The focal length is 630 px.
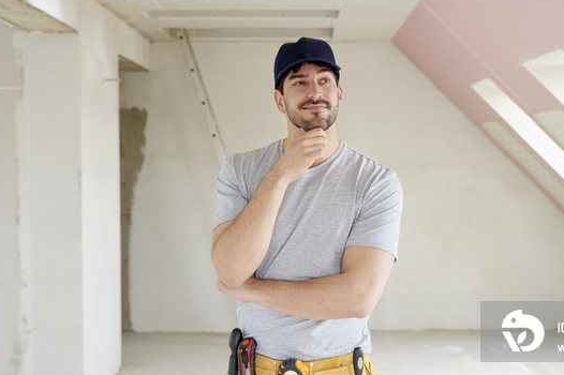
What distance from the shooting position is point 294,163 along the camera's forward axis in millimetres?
1492

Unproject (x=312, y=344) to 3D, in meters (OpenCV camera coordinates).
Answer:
(0.08, 0.38, 1.55)

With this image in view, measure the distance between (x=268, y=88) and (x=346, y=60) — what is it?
79 centimetres

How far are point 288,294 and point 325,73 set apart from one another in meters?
0.55

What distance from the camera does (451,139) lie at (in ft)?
19.5

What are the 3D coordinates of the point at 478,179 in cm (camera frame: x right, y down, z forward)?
(188, -8, 593)

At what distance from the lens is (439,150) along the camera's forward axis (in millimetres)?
5962

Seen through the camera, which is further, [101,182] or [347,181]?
[101,182]

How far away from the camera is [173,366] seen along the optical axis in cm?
501

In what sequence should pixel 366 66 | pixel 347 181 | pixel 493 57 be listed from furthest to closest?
pixel 366 66 → pixel 493 57 → pixel 347 181

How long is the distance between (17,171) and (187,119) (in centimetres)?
222

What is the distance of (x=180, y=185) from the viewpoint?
6.08m

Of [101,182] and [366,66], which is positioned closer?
[101,182]

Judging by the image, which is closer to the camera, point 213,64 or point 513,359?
point 513,359

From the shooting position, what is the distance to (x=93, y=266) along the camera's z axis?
14.1ft

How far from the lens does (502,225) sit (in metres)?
5.92

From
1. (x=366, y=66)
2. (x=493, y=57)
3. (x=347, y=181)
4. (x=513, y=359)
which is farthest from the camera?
(x=366, y=66)

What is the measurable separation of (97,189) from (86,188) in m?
0.22

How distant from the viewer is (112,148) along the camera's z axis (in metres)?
4.65

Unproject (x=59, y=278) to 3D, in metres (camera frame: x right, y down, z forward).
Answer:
(-1.40, 0.57, 4.05)

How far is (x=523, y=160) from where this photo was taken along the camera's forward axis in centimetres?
536

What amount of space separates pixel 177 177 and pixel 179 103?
708mm

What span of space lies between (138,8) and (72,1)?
760 millimetres
